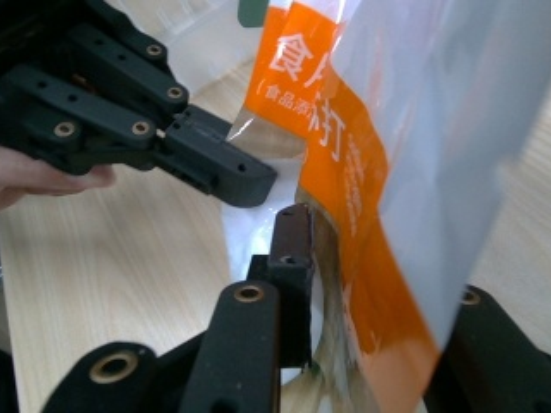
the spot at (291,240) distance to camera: 8.5 cm
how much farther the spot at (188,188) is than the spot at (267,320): 19.0 cm
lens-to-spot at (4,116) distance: 12.2 cm
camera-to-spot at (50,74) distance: 14.5 cm
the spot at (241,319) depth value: 6.4 cm
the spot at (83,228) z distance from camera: 26.8 cm
